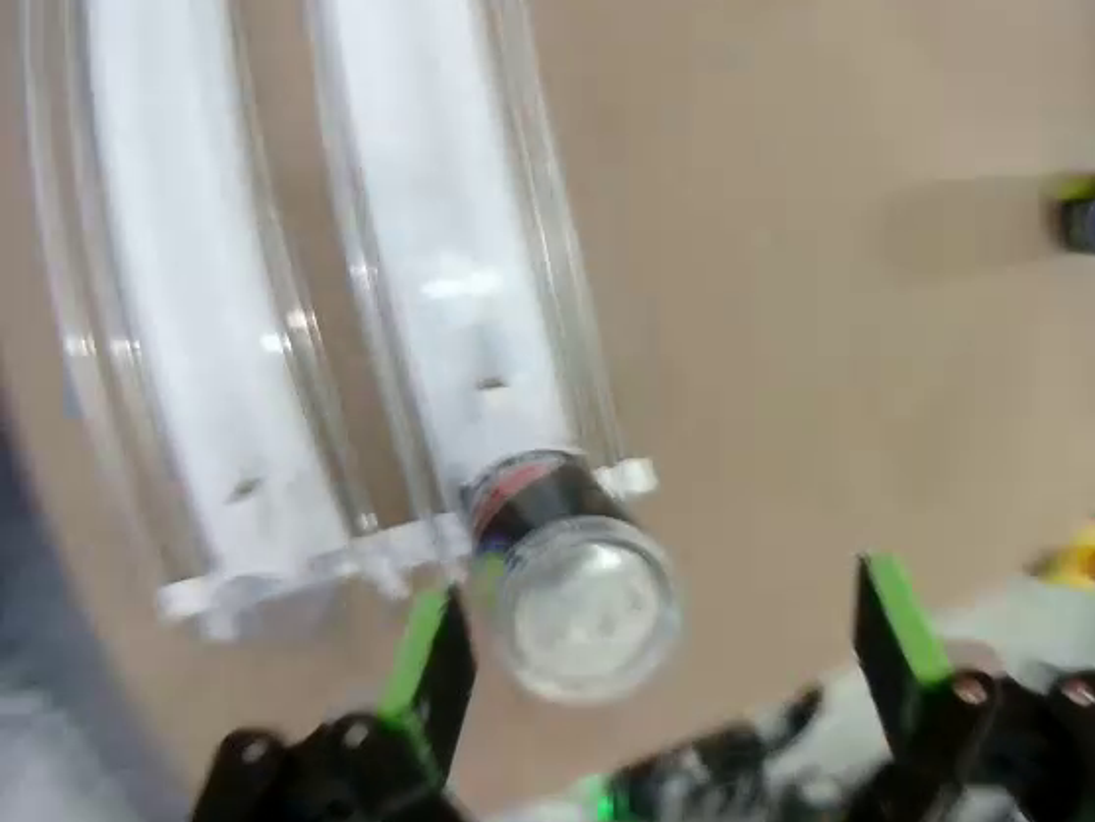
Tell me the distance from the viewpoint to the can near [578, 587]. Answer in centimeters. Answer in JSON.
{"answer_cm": 19.1}

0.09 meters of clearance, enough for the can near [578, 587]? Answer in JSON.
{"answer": true}

